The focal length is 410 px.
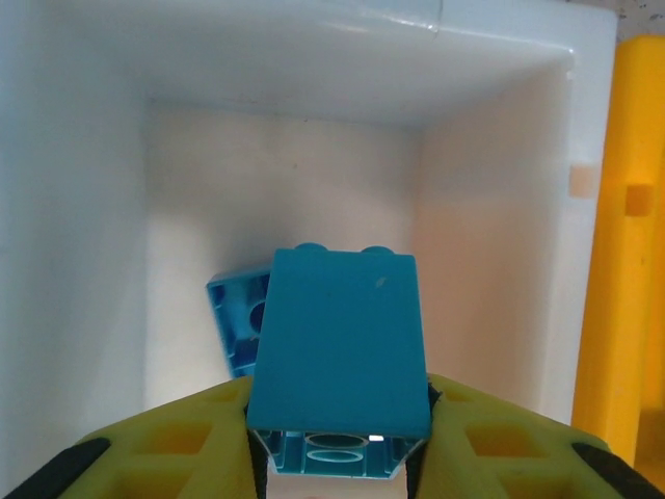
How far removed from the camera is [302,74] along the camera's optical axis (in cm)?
10.1

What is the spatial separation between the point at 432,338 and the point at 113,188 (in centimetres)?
11.1

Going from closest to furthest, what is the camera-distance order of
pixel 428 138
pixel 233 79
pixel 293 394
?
pixel 293 394, pixel 233 79, pixel 428 138

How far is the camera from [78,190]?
0.095 meters

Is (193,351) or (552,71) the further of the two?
(193,351)

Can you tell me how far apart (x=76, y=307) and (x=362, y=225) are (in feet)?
0.317

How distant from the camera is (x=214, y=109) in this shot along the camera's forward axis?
0.467 feet

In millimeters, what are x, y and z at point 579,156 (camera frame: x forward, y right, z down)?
(84, 52, -19)

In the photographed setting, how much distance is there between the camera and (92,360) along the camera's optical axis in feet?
0.344

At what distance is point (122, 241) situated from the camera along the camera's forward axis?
12.2cm

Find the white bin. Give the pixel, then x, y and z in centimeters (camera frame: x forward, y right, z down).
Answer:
(488,208), at (10.8, 4.2, -1.1)

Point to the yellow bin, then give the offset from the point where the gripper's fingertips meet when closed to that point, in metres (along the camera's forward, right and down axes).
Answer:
(629, 291), offset (-0.005, 0.064, -0.025)

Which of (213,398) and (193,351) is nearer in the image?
(213,398)

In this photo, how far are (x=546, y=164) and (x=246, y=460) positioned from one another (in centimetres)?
8.2

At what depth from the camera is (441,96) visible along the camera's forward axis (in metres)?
0.111

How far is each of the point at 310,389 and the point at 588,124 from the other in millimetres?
78

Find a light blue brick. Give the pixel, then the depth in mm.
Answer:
(338, 343), 77 mm

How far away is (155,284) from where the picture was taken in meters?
0.145

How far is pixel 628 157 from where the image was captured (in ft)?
0.282

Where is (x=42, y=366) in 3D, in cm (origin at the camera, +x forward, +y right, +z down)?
(8.2, -6.0, 2.4)
